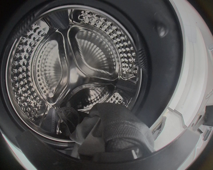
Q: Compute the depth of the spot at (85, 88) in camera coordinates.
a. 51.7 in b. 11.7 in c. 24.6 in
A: b. 11.7 in
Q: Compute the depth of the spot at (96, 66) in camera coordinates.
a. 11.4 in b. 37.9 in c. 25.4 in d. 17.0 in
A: a. 11.4 in
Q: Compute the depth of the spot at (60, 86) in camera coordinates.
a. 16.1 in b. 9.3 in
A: b. 9.3 in
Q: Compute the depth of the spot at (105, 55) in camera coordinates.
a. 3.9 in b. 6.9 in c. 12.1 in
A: c. 12.1 in
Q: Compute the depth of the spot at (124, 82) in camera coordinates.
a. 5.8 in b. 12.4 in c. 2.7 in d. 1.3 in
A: b. 12.4 in
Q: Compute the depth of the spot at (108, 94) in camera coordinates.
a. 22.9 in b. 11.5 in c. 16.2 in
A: c. 16.2 in
